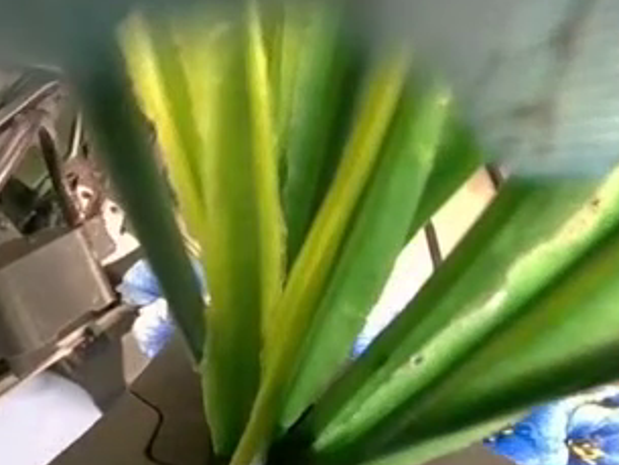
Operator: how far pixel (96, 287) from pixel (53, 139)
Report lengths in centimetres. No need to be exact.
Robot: 7 cm
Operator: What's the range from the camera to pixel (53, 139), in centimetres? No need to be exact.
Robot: 27 cm
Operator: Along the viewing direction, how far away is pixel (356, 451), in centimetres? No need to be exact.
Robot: 6 cm
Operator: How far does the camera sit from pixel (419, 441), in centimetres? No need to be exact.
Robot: 7 cm
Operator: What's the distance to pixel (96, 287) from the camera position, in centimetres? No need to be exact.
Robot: 24 cm
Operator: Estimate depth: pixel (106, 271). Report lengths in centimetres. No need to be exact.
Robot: 25 cm
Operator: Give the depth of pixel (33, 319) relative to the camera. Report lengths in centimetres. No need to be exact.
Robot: 22 cm
